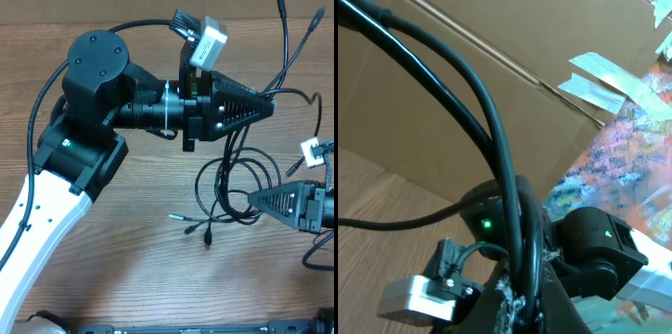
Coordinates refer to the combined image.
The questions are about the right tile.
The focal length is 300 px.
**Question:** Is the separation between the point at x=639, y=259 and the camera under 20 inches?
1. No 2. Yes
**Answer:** 2

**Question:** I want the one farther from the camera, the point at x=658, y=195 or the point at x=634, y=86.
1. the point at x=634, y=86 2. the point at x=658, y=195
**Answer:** 2

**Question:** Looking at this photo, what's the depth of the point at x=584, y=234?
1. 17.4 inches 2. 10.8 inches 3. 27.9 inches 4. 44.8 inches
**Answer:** 2

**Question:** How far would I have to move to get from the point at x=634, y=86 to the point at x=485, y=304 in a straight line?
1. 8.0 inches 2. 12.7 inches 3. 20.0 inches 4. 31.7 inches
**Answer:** 4

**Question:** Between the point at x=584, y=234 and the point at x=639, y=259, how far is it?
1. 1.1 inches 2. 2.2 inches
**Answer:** 2

